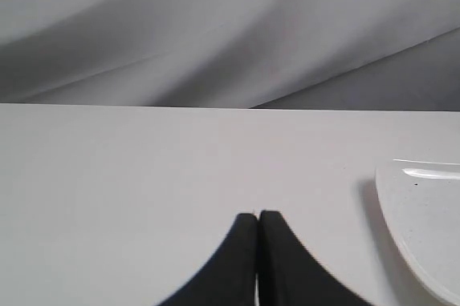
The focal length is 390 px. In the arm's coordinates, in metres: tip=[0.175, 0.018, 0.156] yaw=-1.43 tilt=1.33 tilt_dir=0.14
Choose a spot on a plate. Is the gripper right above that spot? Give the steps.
Plate: pixel (448, 212)
Spot straight below the gripper: below the picture
Error right in the picture ≈ 0.195 m
Error up in the picture ≈ 0.216 m
Picture right, in the arm's axes = (cos(yaw), sin(yaw)) = (cos(-1.43), sin(-1.43)) = (0.140, -0.990)
Picture up, in the arm's axes = (-sin(yaw), cos(yaw)) = (0.990, 0.140)
Move = error right × picture right + error up × picture up = 0.195 × (0.140, -0.990) + 0.216 × (0.990, 0.140) = (0.241, -0.163) m
Goal = tip + move = (0.175, 0.018) + (0.241, -0.163) = (0.416, -0.145) m
Length of the move = √(0.241² + (-0.163)²) = 0.291 m
Lined up (within 0.02 m)? 0.291 ≥ 0.02, so no
